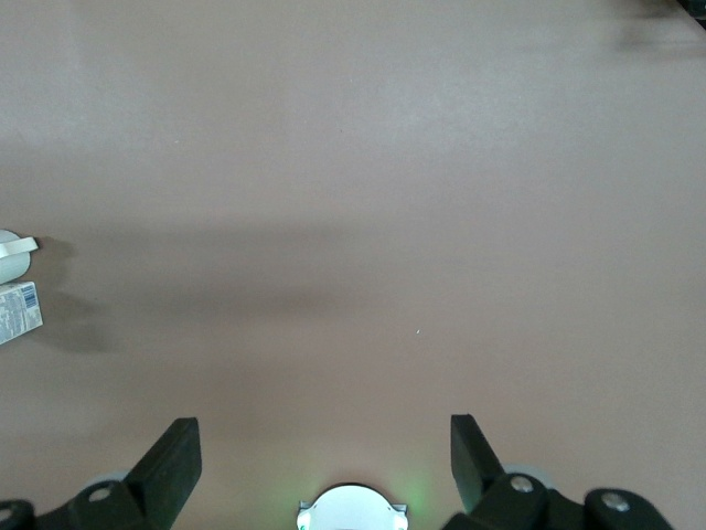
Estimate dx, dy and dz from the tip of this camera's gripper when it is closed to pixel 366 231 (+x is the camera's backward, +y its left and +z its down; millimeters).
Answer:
(-456, -27, -111)

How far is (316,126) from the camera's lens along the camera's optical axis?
58.6cm

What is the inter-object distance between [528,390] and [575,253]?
22.6cm

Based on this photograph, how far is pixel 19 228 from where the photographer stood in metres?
0.641

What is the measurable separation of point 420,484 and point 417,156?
0.540 metres

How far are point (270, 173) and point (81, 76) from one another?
11.45 inches

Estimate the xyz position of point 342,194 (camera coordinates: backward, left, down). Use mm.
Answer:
(-608, 19, -102)

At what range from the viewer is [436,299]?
0.640 meters

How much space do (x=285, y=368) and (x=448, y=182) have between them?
1.241 feet

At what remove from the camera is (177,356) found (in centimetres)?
68.3

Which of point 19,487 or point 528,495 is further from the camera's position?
point 19,487

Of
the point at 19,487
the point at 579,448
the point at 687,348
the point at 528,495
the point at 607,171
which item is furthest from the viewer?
the point at 19,487

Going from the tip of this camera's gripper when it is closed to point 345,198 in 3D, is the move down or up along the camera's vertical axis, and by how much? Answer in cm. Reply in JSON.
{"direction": "up", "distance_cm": 15.7}

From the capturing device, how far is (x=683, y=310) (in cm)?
62.7

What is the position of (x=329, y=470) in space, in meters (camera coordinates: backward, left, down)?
(-0.724, 0.045, 0.348)

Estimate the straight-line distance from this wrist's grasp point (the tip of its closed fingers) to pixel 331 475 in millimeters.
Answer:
637

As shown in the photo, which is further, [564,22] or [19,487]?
[19,487]

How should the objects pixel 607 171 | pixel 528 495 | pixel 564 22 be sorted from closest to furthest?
1. pixel 528 495
2. pixel 564 22
3. pixel 607 171

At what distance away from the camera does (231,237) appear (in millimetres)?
631

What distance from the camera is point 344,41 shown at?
1.831ft

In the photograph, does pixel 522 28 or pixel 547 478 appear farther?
pixel 547 478

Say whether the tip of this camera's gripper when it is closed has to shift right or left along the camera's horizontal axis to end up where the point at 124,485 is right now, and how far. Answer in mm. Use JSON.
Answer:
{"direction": "left", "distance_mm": 47}

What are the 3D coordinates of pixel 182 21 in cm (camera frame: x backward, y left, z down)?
(-56.0, 23.0, -32.5)

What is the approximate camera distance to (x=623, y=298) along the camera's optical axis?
2.057 feet

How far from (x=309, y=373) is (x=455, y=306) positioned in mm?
252

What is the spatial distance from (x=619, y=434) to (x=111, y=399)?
83.5 cm

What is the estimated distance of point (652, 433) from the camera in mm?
680
